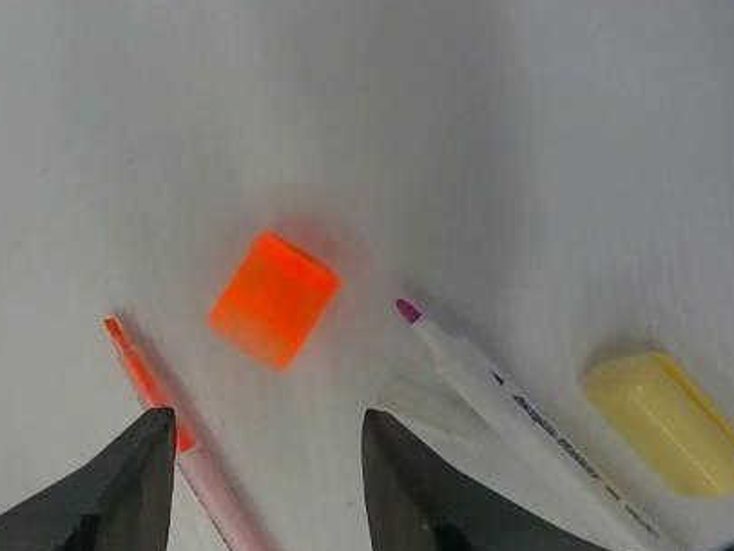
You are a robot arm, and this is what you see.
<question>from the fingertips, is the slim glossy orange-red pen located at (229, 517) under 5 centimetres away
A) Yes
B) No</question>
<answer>B</answer>
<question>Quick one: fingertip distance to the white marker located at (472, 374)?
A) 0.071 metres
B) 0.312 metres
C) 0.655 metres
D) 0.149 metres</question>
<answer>A</answer>
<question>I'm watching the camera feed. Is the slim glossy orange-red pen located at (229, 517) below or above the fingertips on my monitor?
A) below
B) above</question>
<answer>A</answer>
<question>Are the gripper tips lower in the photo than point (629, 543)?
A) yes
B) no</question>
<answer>B</answer>
